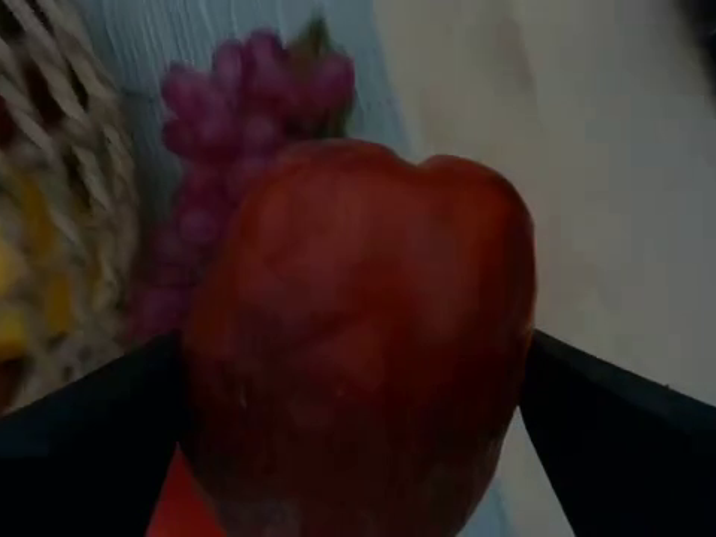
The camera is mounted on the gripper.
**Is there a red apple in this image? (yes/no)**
Yes

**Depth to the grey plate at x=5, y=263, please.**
I don't see a grey plate.

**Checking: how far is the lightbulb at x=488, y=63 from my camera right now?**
I can't find the lightbulb in this picture.

